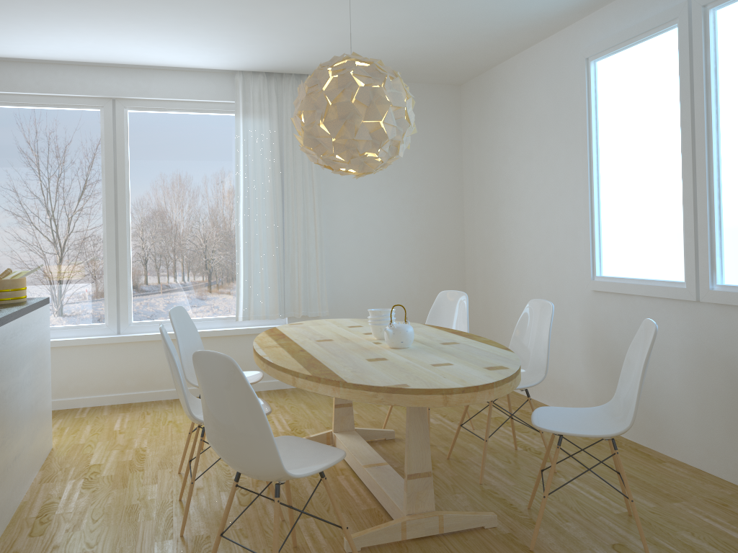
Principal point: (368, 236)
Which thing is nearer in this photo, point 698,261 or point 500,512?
point 500,512

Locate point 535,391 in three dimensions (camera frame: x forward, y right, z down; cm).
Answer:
(490, 128, 119)

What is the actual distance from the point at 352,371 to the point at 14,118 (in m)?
3.90

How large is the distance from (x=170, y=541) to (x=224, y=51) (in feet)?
11.2

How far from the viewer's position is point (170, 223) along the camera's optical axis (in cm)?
532

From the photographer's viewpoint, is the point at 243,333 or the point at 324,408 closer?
the point at 324,408

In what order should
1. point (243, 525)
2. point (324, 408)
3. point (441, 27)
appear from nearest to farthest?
point (243, 525) < point (441, 27) < point (324, 408)

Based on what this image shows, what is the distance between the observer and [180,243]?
17.5 feet

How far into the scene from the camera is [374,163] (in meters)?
3.19

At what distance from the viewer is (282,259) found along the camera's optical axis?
5.39m

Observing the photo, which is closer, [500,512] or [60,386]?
[500,512]

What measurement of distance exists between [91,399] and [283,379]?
302cm

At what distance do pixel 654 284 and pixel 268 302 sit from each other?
302 centimetres

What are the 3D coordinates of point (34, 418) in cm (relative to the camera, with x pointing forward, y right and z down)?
(352, -185, 101)

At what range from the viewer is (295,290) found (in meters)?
5.44

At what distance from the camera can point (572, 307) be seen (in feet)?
14.5

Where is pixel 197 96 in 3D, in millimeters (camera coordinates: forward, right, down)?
(5309, -1431, -1168)

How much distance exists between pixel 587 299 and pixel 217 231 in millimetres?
3021

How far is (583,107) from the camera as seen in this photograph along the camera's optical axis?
419cm

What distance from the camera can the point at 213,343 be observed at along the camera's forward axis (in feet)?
17.4

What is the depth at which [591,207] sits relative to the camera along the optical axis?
4.15m

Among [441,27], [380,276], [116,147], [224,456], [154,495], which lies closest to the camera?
[224,456]

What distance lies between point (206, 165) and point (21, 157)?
4.62 feet
